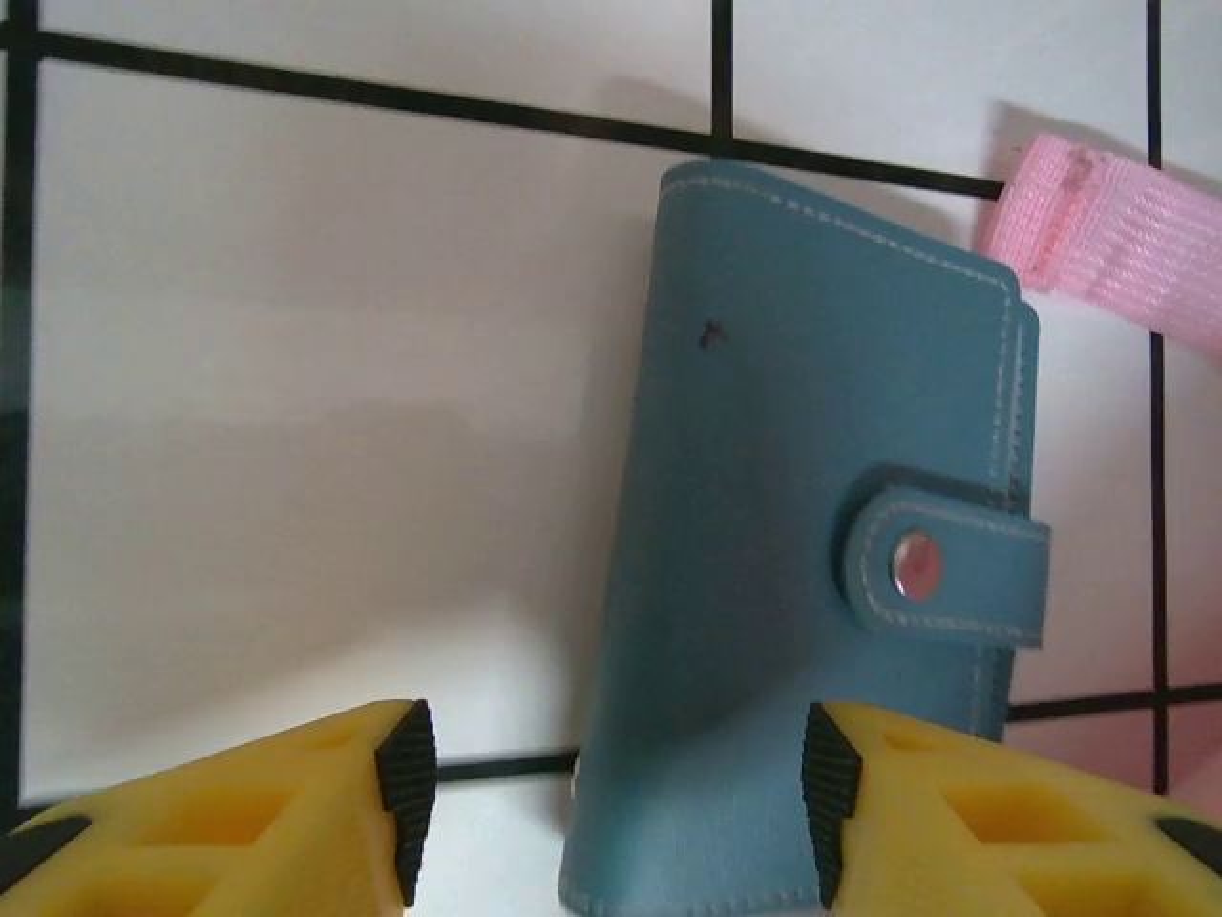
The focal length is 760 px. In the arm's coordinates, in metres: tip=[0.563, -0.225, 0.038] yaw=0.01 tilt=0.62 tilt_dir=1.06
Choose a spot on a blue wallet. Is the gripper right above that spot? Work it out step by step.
Blue wallet: at (802, 537)
Where the gripper would land: (593, 717)
Offset right in the image ~ 0.030 m
Offset up in the image ~ 0.025 m
Image right, in the arm's axes = (cos(yaw), sin(yaw)) = (cos(0.01), sin(0.01)) = (1.000, 0.010)
Image up, in the arm's axes = (-sin(yaw), cos(yaw)) = (-0.010, 1.000)
Move = offset right * image right + offset up * image up = 0.030 * (1.000, 0.010) + 0.025 * (-0.010, 1.000) = (0.030, 0.025) m
New position = tip + move = (0.563, -0.225) + (0.030, 0.025) = (0.593, -0.200) m
Distance to move = sqrt(0.030**2 + 0.025**2) = 0.039 m
Lined up (within 0.02 m)? 0.039 >= 0.02, so no
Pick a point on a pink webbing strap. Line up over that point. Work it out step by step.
Pink webbing strap: at (1117, 239)
Where the gripper would land: (593, 717)
Offset right in the image ~ 0.105 m
Offset up in the image ~ 0.080 m
Image right, in the arm's axes = (cos(yaw), sin(yaw)) = (cos(0.01), sin(0.01)) = (1.000, 0.010)
Image up, in the arm's axes = (-sin(yaw), cos(yaw)) = (-0.010, 1.000)
Move = offset right * image right + offset up * image up = 0.105 * (1.000, 0.010) + 0.080 * (-0.010, 1.000) = (0.104, 0.081) m
New position = tip + move = (0.563, -0.225) + (0.104, 0.081) = (0.667, -0.144) m
Distance to move = sqrt(0.104**2 + 0.081**2) = 0.132 m
Lined up before moving (within 0.02 m)? 0.132 >= 0.02, so no
